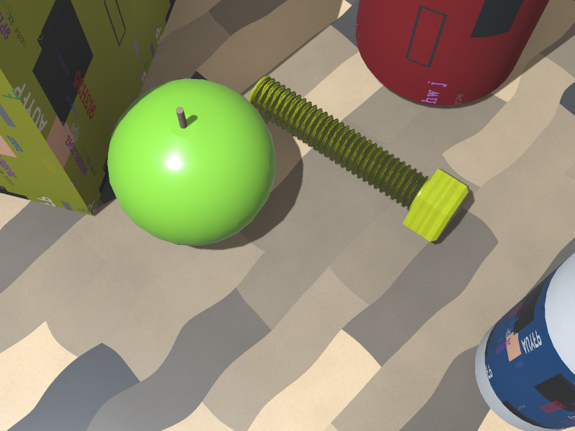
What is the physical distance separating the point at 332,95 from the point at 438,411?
13.8cm

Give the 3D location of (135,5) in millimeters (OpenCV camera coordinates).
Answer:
(-59, -82, 287)

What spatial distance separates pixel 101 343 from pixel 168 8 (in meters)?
0.150

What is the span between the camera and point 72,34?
0.781ft

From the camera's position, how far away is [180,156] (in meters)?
0.246

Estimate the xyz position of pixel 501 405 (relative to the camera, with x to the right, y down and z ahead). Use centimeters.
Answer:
(7.5, 6.6, 25.9)

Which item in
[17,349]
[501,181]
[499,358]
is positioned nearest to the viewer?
[499,358]

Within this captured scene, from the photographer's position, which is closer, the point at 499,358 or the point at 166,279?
the point at 499,358

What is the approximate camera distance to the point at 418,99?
310 millimetres

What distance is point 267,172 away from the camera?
264 millimetres

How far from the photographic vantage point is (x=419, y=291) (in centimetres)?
28.7

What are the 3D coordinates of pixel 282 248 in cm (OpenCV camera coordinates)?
(-0.2, 1.3, 29.3)

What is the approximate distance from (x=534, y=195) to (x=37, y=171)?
194mm

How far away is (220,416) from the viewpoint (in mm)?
269

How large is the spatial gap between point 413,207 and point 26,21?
14.9cm

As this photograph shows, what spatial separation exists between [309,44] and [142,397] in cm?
16.6

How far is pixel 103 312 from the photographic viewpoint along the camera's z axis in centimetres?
28.3

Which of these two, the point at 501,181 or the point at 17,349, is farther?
the point at 501,181

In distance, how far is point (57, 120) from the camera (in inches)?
9.52

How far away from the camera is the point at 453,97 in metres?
0.306

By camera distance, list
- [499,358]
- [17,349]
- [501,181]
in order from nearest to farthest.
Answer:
[499,358] < [17,349] < [501,181]

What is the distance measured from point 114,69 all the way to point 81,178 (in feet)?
0.143
